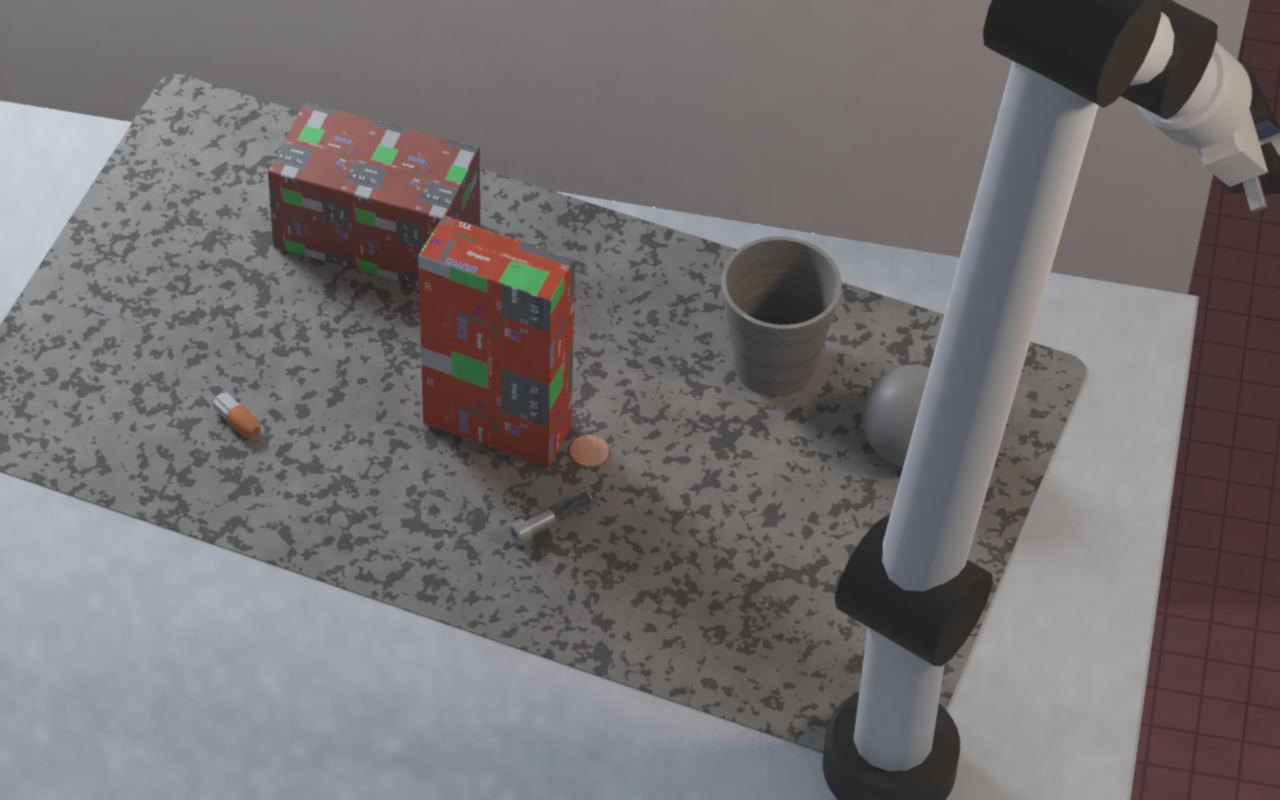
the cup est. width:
0.2 ft
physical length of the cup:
0.3 ft
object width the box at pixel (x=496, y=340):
0.3 ft
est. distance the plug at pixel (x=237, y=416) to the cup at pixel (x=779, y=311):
1.2 ft
